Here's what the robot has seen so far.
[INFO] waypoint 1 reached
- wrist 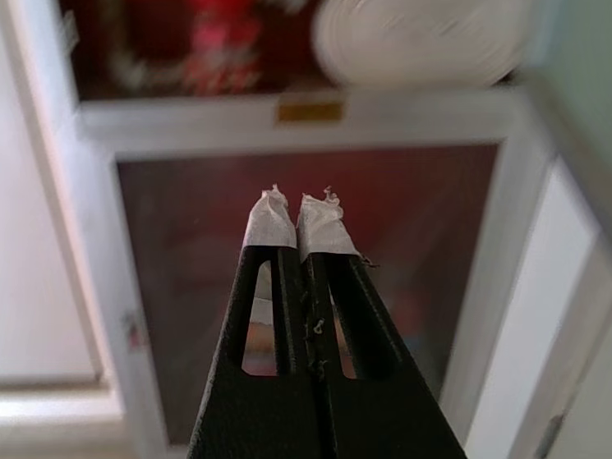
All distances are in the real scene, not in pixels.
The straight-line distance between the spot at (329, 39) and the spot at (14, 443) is 1275mm.
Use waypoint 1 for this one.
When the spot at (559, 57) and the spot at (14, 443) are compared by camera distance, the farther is the spot at (14, 443).
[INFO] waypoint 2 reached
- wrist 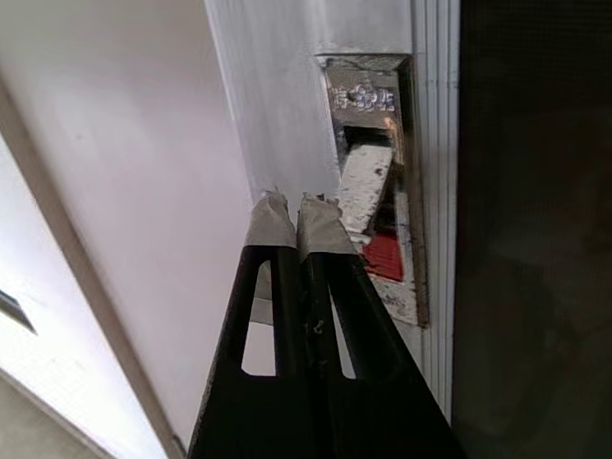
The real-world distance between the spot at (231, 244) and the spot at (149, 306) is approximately 298mm.
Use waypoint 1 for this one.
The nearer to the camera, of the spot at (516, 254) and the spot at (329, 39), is the spot at (329, 39).
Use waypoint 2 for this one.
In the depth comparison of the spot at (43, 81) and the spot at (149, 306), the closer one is the spot at (43, 81).
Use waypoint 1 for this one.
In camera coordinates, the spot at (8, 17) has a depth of 798mm.
